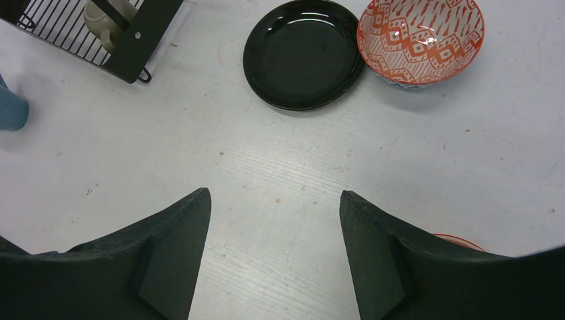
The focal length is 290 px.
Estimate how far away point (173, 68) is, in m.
0.409
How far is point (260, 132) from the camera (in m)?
0.360
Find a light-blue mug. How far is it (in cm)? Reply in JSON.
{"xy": [14, 106], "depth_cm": 42.7}
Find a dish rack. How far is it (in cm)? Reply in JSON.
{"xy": [48, 18], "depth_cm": 47.1}
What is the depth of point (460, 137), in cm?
30.8
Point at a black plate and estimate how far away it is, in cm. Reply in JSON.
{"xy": [302, 60], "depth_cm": 36.0}
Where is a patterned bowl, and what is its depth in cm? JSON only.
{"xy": [420, 36], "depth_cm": 32.8}
